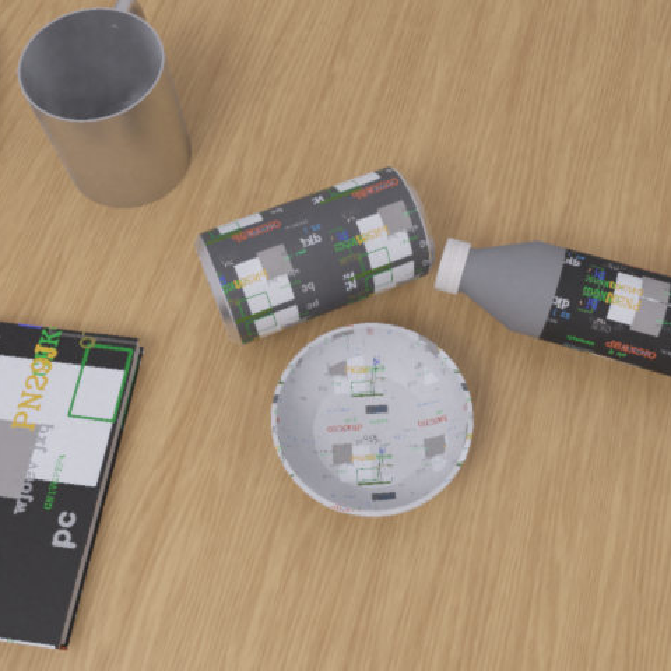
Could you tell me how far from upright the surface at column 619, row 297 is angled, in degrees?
78
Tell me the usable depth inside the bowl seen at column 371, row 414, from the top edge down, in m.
0.027
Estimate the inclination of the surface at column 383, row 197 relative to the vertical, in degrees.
89
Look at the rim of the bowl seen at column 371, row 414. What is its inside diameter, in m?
0.100
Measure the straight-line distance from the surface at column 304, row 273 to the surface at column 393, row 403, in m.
0.089
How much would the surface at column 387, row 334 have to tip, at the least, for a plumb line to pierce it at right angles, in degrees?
73
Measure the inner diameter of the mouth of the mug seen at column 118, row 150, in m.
0.078
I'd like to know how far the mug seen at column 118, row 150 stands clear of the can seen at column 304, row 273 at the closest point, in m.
0.062
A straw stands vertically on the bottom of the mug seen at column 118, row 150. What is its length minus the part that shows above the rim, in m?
0.078
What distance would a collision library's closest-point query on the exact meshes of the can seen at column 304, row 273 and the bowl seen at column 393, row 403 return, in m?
0.014
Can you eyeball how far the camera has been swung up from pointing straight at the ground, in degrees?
24
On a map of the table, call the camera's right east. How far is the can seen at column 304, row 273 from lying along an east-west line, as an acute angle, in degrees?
22
